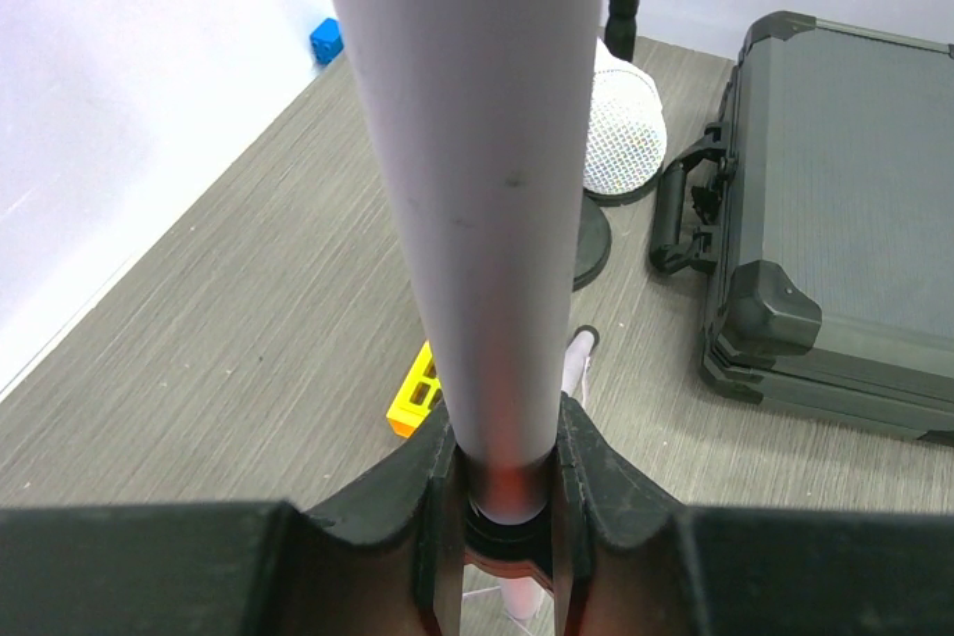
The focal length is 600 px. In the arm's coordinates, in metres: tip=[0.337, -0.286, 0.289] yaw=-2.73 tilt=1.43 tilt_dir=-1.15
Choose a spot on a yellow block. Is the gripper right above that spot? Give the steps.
Yellow block: pixel (420, 392)
Where the gripper would land: (532, 591)
Gap right in the picture ~ -0.077 m
Gap up in the picture ~ 0.128 m
Picture right, in the arm's axes = (cos(yaw), sin(yaw)) = (cos(-2.73), sin(-2.73)) = (-0.916, -0.400)
Picture up, in the arm's axes = (-sin(yaw), cos(yaw)) = (0.400, -0.916)
Move = gap right * picture right + gap up * picture up = -0.077 * (-0.916, -0.400) + 0.128 * (0.400, -0.916) = (0.122, -0.086) m
Target = tip + move = (0.337, -0.286) + (0.122, -0.086) = (0.459, -0.372) m
Distance to move = sqrt(0.122**2 + (-0.086)**2) = 0.149 m
Lined up (within 0.02 m)? 0.149 >= 0.02, so no
